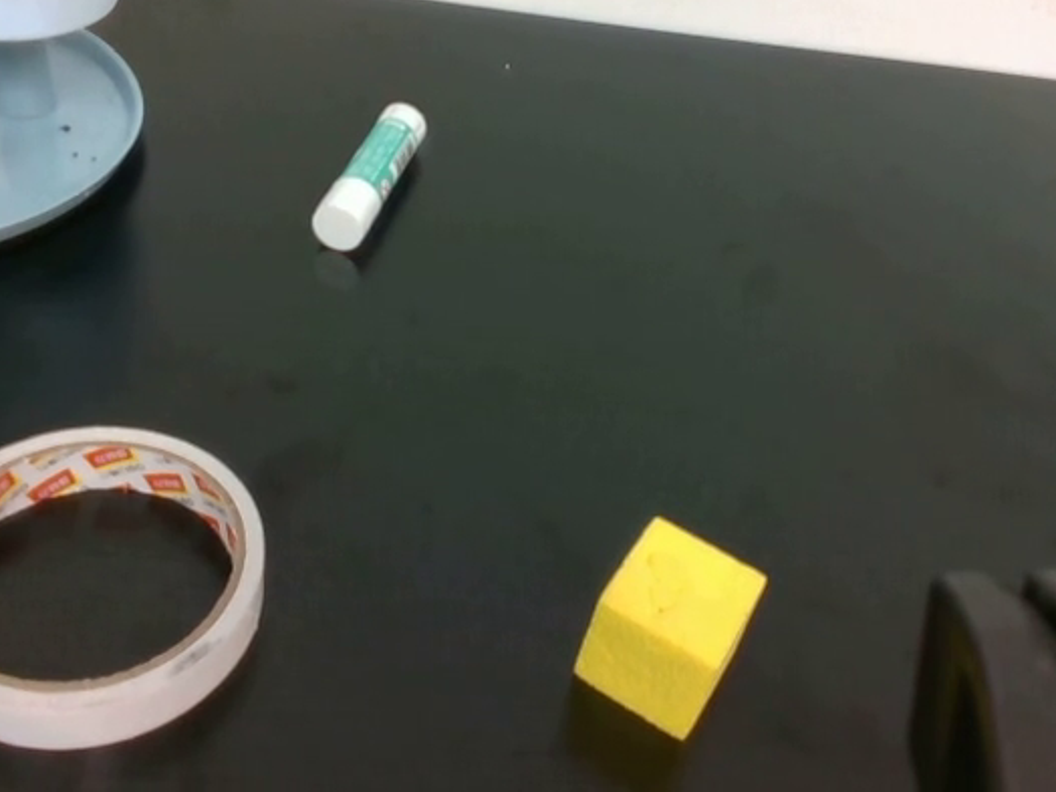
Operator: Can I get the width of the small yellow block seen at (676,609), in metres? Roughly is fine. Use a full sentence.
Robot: The real-world width of the small yellow block seen at (676,609) is close to 0.04 m.
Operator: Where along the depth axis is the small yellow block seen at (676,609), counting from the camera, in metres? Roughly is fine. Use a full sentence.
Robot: From the viewpoint of this photo, the small yellow block seen at (676,609) is 0.34 m away.
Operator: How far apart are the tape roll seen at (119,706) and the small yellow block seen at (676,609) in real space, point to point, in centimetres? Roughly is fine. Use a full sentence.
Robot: The distance separating the tape roll seen at (119,706) and the small yellow block seen at (676,609) is roughly 15 cm.
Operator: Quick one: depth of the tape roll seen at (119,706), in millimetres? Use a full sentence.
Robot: From the lens, the tape roll seen at (119,706) is about 313 mm away.
